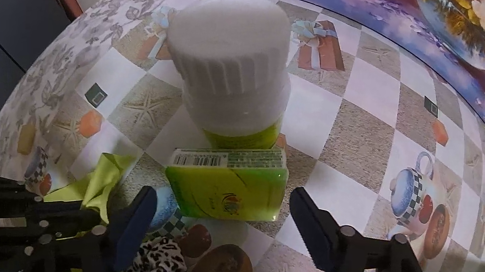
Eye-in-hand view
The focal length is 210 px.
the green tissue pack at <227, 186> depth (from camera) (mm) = 104
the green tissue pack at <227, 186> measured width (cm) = 6.2
